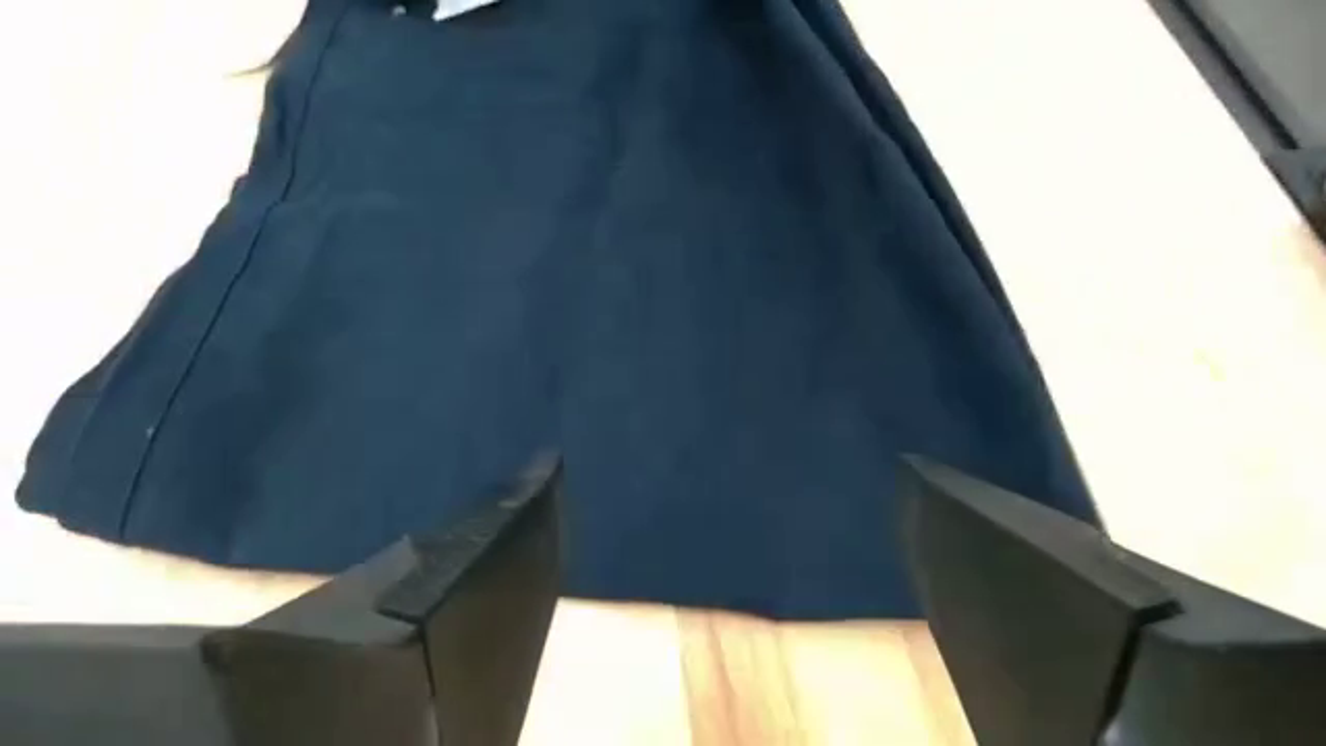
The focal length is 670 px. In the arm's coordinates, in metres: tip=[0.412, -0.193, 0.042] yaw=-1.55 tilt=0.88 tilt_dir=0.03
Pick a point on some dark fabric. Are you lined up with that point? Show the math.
Dark fabric: at (591, 239)
Going straight down, the gripper lands at: (718, 571)
Gap right in the picture ≈ -0.033 m
Gap up in the picture ≈ 0.094 m
Picture right, in the arm's axes = (cos(yaw), sin(yaw)) = (cos(-1.55), sin(-1.55)) = (0.021, -1.000)
Picture up, in the arm's axes = (-sin(yaw), cos(yaw)) = (1.000, 0.021)
Move = gap right · picture right + gap up · picture up = -0.033 · (0.021, -1.000) + 0.094 · (1.000, 0.021) = (0.093, 0.035) m
New position = tip + move = (0.412, -0.193) + (0.093, 0.035) = (0.505, -0.158) m
Length of the move = √(0.093² + 0.035²) = 0.099 m
Lined up (within 0.02 m)? 0.099 ≥ 0.02, so no
